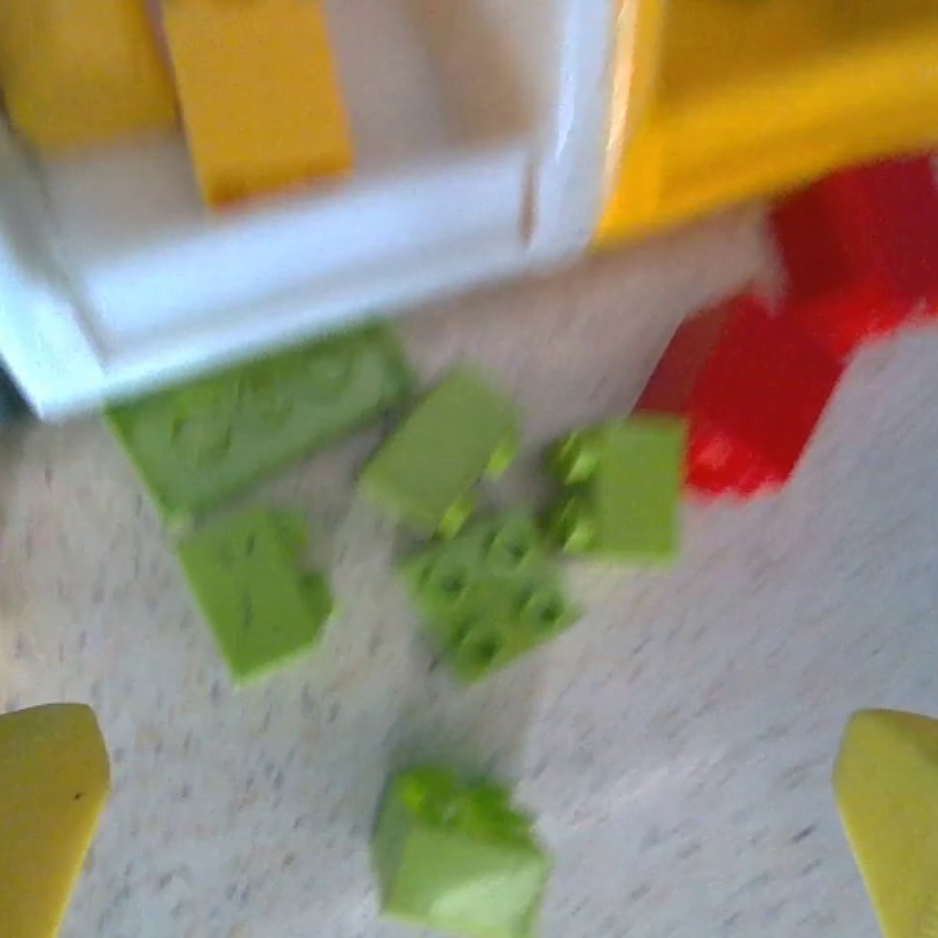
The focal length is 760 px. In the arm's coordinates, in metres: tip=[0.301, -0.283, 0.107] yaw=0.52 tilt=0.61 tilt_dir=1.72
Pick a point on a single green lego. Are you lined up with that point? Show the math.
Single green lego: at (458, 851)
Spot straight below the gripper: (375, 644)
Gap right in the image ≈ 0.014 m
Gap up in the image ≈ -0.038 m
Image right, in the arm's axes = (cos(yaw), sin(yaw)) = (cos(0.52), sin(0.52)) = (0.868, 0.497)
Image up, in the arm's axes = (-sin(yaw), cos(yaw)) = (-0.497, 0.868)
Move = gap right × image right + gap up × image up = 0.014 × (0.868, 0.497) + (-0.038) × (-0.497, 0.868) = (0.031, -0.026) m
Goal = tip + move = (0.301, -0.283) + (0.031, -0.026) = (0.332, -0.309) m
Length of the move = √(0.031² + (-0.026)²) = 0.040 m
Lined up (within 0.02 m)? 0.040 ≥ 0.02, so no
